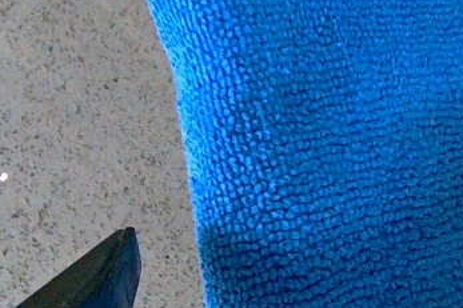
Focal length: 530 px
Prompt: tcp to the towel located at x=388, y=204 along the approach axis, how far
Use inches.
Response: Roughly 0.4 inches ahead of the tips.

